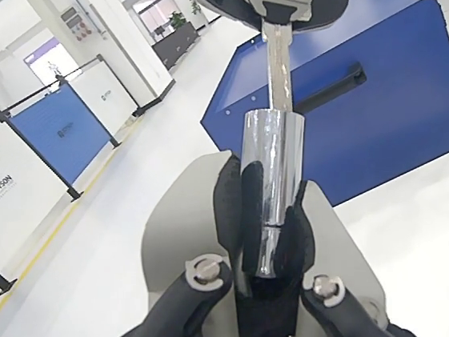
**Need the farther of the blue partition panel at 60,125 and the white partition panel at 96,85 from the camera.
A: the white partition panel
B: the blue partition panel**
A

